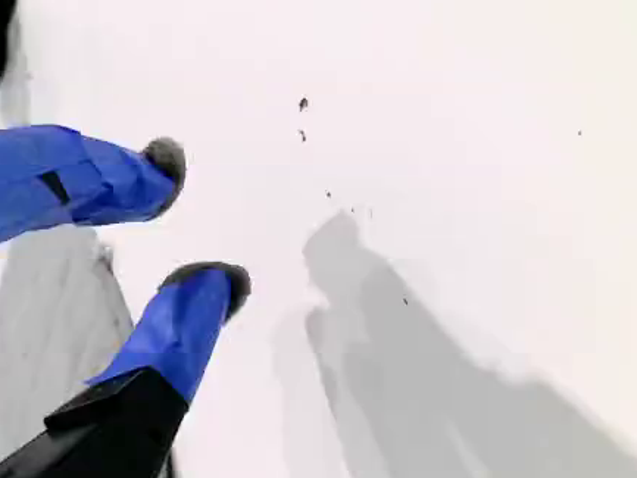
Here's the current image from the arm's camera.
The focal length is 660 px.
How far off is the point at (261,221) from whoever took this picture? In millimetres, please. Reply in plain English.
184 millimetres, roughly.
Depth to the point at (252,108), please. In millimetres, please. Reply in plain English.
195 millimetres.
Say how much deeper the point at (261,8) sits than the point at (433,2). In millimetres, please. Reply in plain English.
56 millimetres more distance.
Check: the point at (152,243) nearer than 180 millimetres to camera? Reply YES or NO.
NO
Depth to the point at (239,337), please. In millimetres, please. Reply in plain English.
Maybe 187 millimetres.
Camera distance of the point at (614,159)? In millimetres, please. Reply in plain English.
It's roughly 107 millimetres from the lens.
